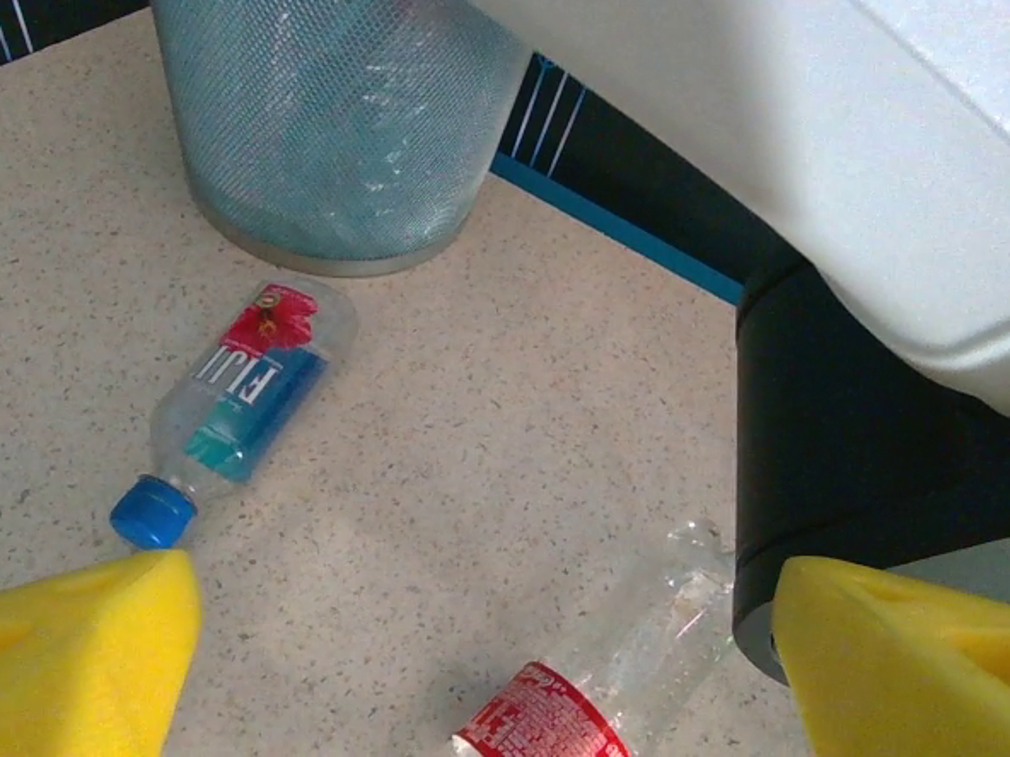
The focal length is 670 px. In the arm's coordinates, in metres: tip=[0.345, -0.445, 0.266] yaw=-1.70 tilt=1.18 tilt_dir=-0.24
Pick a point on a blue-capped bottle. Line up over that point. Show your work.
Blue-capped bottle: pixel (244, 392)
Spot straight below the gripper: below the image
Offset right in the image ~ -0.069 m
Offset up in the image ~ 0.154 m
Image right, in the arm's axes = (cos(yaw), sin(yaw)) = (cos(-1.70), sin(-1.70)) = (-0.129, -0.992)
Image up, in the arm's axes = (-sin(yaw), cos(yaw)) = (0.992, -0.129)
Move = offset right * image right + offset up * image up = -0.069 * (-0.129, -0.992) + 0.154 * (0.992, -0.129) = (0.162, 0.049) m
Goal = tip + move = (0.345, -0.445) + (0.162, 0.049) = (0.507, -0.396) m
Length of the move = sqrt(0.162**2 + 0.049**2) = 0.169 m
Lined up already (within 0.02 m)? 0.169 >= 0.02, so no
